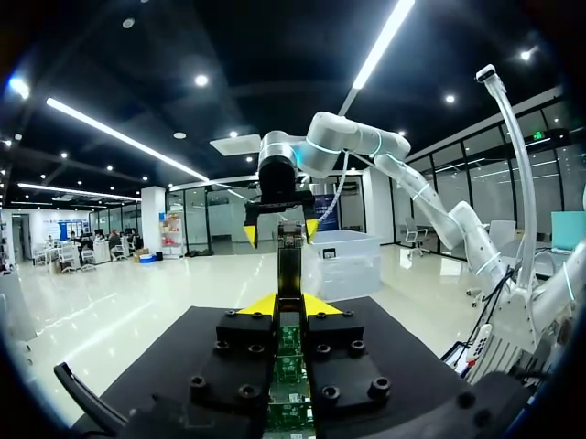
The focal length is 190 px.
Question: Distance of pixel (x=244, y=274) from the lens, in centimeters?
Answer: approximately 361.8 cm

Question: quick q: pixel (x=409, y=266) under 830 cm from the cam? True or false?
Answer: true

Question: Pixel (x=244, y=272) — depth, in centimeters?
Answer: approximately 377.2 cm

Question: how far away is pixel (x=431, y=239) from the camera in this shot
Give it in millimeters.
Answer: approximately 4462 mm

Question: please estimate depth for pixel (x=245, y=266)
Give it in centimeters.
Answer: approximately 424.1 cm

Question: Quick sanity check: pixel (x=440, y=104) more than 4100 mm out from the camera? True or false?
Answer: false

